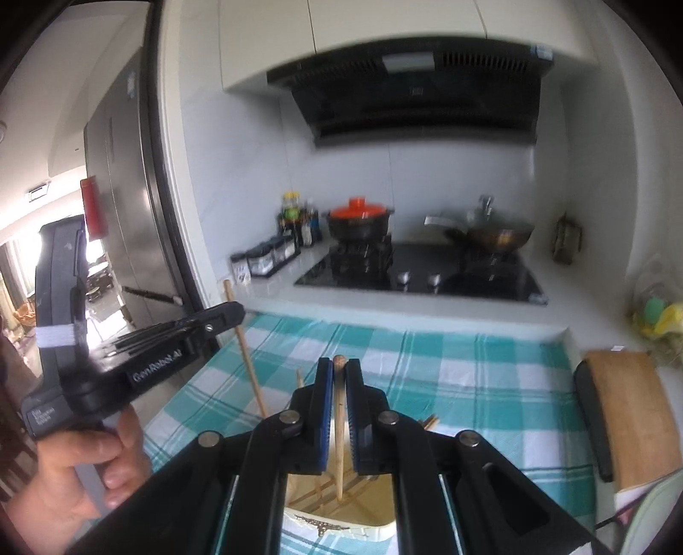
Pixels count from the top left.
1. Find the distance between the surface at [286, 139] and the camera.
That's 1.055 metres.
2. Identify whichever of the surface at [310, 155] and the surface at [456, 138] lies farther from the camera.
The surface at [310, 155] is the more distant one.
3. whats closer to the camera the surface at [259, 308] or the surface at [283, 167]
It looks like the surface at [259, 308] is nearer.
4. Which sits further from the lens, the surface at [147, 435] or the surface at [326, 238]?
the surface at [326, 238]
5. What is the distance between the surface at [326, 238] and the surface at [310, 155], measured point to point?
approx 0.397 metres
6. What is the Euclidean distance between the surface at [283, 167] and the surface at [259, 308]?
0.694 metres
